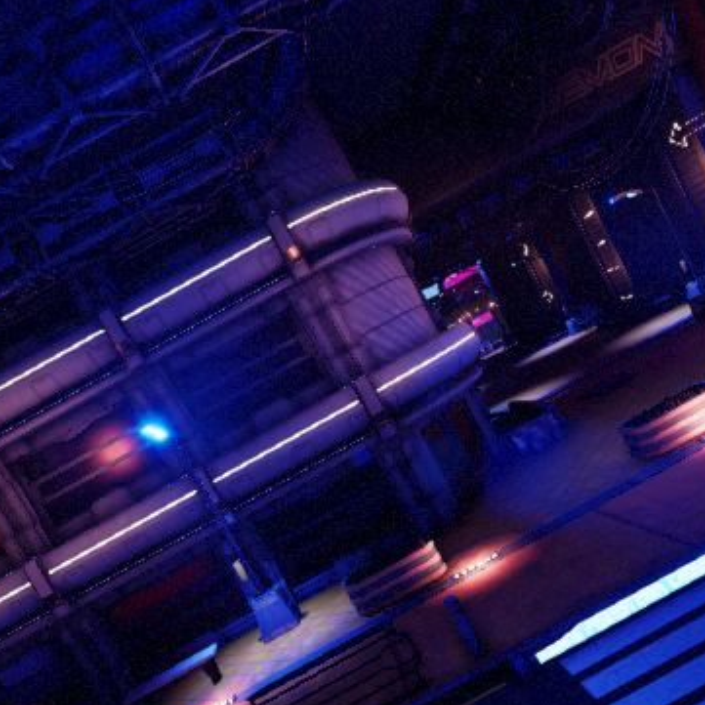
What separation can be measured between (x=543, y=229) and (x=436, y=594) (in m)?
35.6

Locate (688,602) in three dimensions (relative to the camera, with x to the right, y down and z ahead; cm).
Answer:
(474, 357, 864)

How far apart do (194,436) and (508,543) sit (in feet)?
27.8

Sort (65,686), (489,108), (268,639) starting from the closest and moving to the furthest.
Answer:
1. (268,639)
2. (65,686)
3. (489,108)

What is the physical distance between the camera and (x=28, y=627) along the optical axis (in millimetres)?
15212

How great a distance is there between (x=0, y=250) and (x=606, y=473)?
14.4 m

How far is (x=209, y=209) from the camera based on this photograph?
17.5 m

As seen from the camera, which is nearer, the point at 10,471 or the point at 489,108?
the point at 10,471

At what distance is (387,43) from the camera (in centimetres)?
1972

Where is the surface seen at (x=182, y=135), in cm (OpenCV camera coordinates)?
(-367, -449, 1410)

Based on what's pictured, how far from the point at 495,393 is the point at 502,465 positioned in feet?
53.6

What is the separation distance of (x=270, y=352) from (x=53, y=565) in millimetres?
7999

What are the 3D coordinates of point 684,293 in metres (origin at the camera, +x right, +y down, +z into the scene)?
(16.72, -2.62, 33.50)

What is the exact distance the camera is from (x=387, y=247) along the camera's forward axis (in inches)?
754

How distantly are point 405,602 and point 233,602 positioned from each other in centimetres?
603

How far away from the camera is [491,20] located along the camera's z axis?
20.4m

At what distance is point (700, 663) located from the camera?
733cm

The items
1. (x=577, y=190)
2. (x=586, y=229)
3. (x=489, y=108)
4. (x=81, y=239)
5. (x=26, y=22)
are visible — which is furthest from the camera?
(x=586, y=229)

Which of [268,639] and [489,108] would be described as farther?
[489,108]

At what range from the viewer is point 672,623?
27.3 ft

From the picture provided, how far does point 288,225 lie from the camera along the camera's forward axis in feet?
53.9

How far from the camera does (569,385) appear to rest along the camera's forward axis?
26.9 metres

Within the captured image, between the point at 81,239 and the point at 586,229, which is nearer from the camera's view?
the point at 81,239
